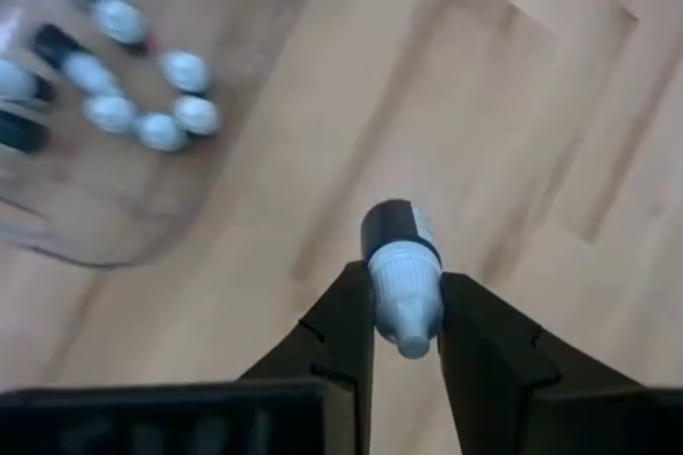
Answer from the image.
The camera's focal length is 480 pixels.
To centre the small bottle @ <2, 80> by extending the frame, which side should I extend, left or right? -> left
If the photo were flipped horizontally, which side would the white cap @ <195, 111> be on, right or left? -> right
To tow the white cap @ <195, 111> closer to the centre of the photo, which side of it should the rope be tied to, left or right? -> right
